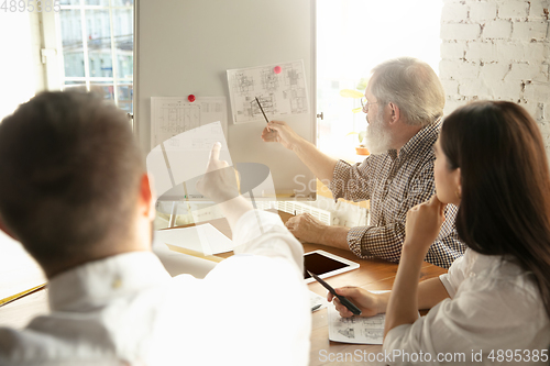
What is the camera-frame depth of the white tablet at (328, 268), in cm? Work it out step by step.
Edge pixels: (304, 279), (358, 263)
True span across the view ≈ 17.0 cm
Span in the image = √((358 − 304)² + (279 − 263)²) = 56 px
Focal length ≈ 440 px
Depth = focal length × true span ÷ span in the image = 440 × 17.0 ÷ 56 = 133.6 cm
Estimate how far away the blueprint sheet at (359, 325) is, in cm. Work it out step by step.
Edge pixels: (328, 322), (383, 328)
True span across the view ≈ 12.2 cm
Span in the image = √((383 − 328)² + (328 − 322)²) = 55 px
Depth = focal length × true span ÷ span in the image = 440 × 12.2 ÷ 55 = 97.6 cm
